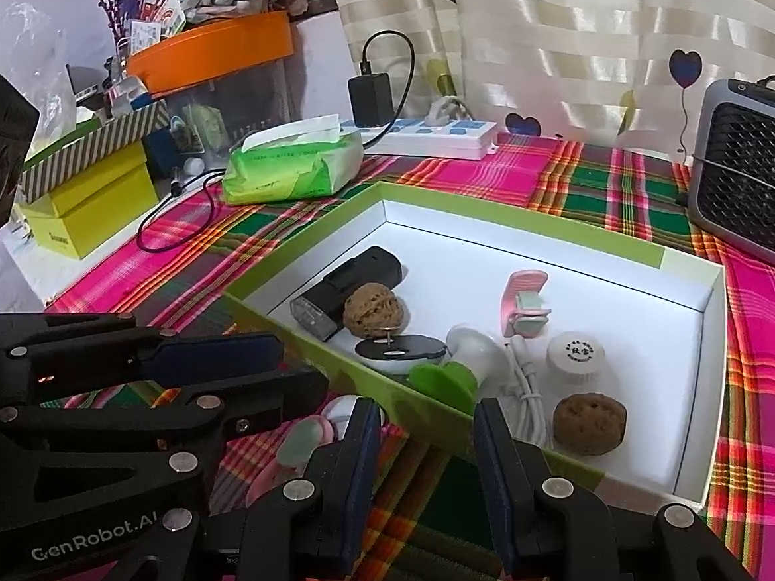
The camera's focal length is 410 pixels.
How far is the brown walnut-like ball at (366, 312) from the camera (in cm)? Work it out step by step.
True size ≈ 2.9 cm
Edge pixels: (344, 323), (397, 298)
Apparent size = √((397 - 344)² + (323 - 298)²) = 59 px
Distance = focal length · true size / apparent size = 410 · 2.9 / 59 = 20.2 cm
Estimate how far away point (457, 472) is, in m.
0.154
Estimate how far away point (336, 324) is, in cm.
22.0
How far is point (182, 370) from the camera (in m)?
0.131
